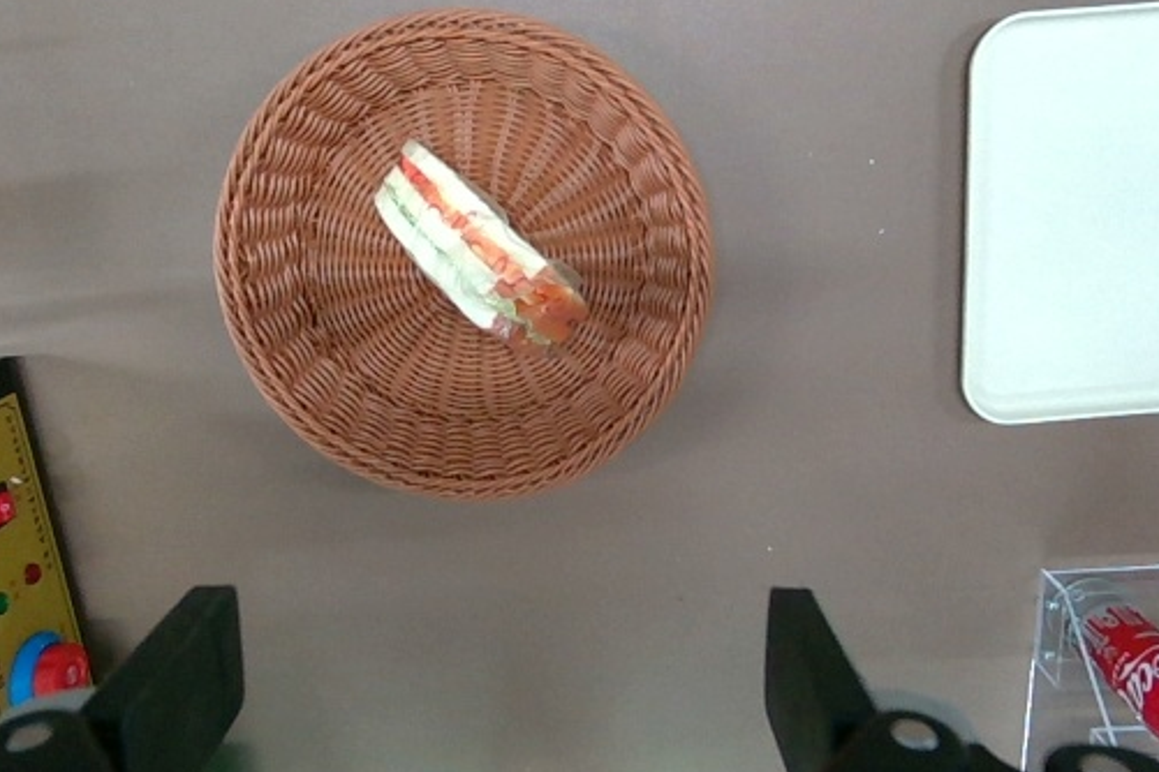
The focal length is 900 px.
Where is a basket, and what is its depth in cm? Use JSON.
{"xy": [357, 350], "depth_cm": 58.3}
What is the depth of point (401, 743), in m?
0.671
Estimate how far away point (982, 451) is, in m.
0.616
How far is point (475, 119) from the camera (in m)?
0.549
